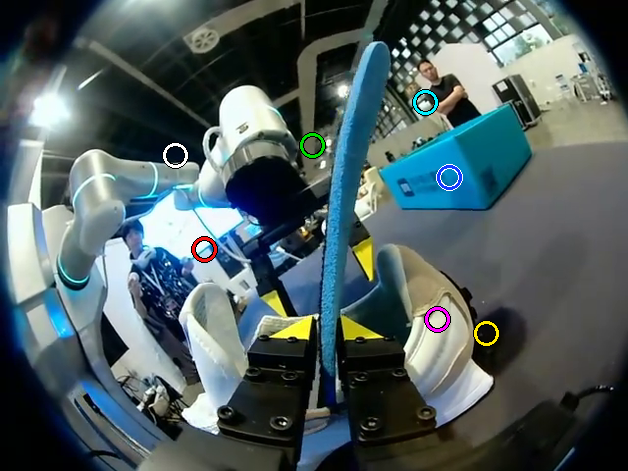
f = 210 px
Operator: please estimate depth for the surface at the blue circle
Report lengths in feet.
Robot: Approximately 1.1 feet.
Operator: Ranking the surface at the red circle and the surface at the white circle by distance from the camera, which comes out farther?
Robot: The surface at the white circle.
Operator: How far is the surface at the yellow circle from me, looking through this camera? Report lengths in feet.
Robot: Approximately 0.4 feet.
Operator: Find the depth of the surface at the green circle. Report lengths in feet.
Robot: Approximately 22.8 feet.
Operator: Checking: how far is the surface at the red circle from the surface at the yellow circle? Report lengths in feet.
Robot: Approximately 6.4 feet.
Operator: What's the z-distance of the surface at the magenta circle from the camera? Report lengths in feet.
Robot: Approximately 0.3 feet.
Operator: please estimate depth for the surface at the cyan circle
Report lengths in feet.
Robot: Approximately 16.0 feet.
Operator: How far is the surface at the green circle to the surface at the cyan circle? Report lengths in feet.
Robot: Approximately 14.0 feet.
